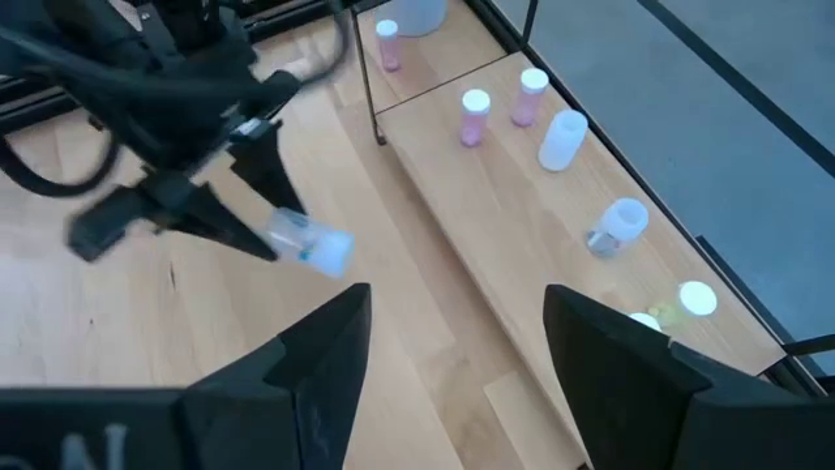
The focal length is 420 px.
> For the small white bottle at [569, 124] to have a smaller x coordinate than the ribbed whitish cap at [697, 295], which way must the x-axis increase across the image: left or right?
right
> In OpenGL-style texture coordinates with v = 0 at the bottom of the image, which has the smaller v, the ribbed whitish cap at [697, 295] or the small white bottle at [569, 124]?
the ribbed whitish cap
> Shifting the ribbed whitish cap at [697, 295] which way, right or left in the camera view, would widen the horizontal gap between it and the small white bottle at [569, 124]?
right
